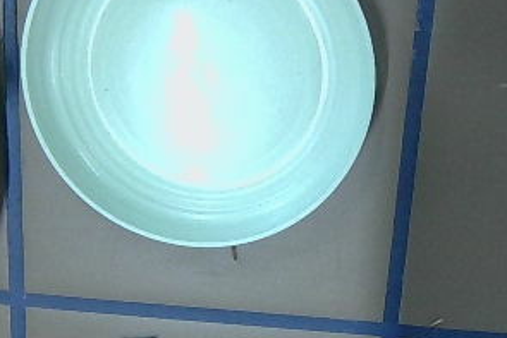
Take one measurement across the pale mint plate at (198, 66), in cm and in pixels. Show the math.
Real size ≈ 19.3 cm
Edges: (23, 70), (373, 70)
Apparent size = 373 − 23 = 350 px
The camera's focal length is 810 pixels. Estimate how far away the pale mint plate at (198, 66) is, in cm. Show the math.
Depth = focal length × real size ÷ apparent size = 810 × 19.3 ÷ 350 = 44.7 cm
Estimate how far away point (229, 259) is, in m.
0.499
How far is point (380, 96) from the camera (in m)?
0.469
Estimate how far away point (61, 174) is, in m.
0.455
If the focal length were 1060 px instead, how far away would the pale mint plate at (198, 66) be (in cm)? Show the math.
Depth = focal length × real size ÷ apparent size = 1060 × 19.3 ÷ 350 = 58.5 cm
